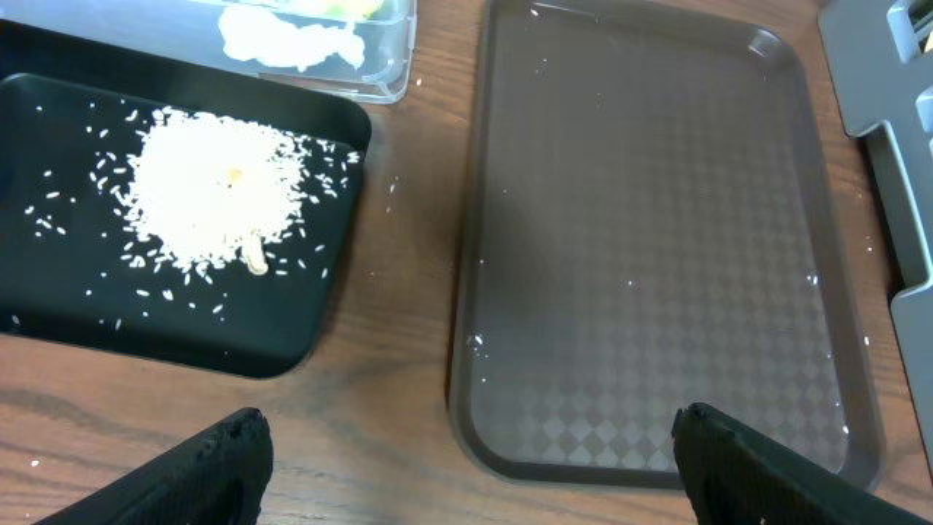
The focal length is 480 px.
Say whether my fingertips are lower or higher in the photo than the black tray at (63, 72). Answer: Lower.
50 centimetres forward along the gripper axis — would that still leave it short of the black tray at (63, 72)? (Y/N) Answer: N.
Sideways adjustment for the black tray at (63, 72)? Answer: Left 28.0 centimetres.
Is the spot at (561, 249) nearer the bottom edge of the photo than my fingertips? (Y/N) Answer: N.
